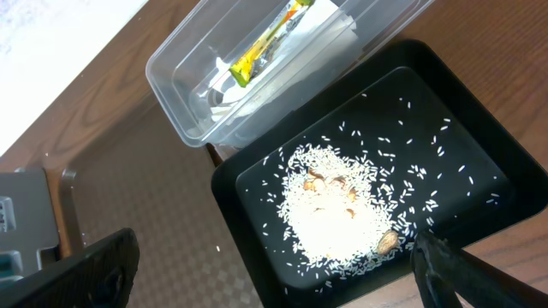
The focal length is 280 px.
Operator: Which one is closer up, pixel <110, 91> or pixel <200, 53>?
Robot: Pixel <200, 53>
Operator: Work out how much farther pixel <334, 77> lies from the camera than pixel <123, 241> does. I need it in cm.
Robot: 25 centimetres
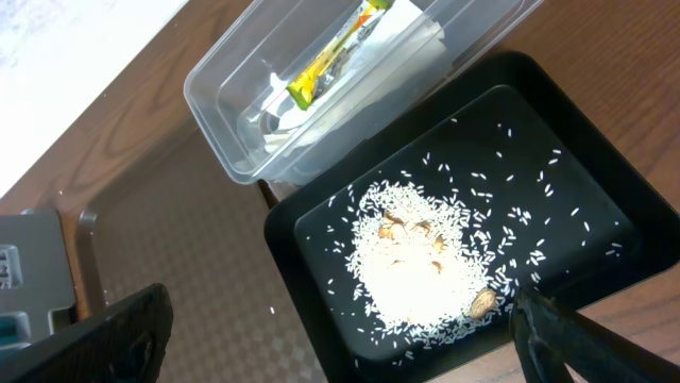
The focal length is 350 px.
Operator: Which one is closer up, pixel <558, 152> or pixel <119, 149>?
Robot: Pixel <558, 152>
Operator: Work out how much farther pixel <38, 192> lies from the camera than pixel <601, 226> does. I need it in cm.
Robot: 31 centimetres
